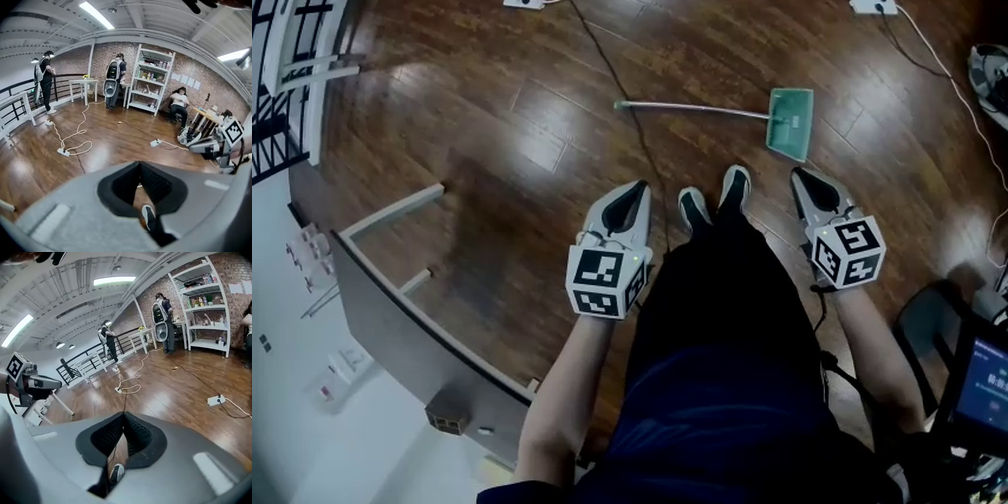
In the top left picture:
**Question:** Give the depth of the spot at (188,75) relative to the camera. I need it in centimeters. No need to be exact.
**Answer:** Roughly 162 cm from the viewpoint.

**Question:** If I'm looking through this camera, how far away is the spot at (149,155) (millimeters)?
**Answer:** Around 1033 mm.

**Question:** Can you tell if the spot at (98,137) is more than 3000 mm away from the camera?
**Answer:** no

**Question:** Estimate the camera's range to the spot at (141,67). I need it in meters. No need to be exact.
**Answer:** That's 1.96 m.

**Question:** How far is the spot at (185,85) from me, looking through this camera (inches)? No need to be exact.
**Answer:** Roughly 71 in.

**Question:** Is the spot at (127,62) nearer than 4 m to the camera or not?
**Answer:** yes

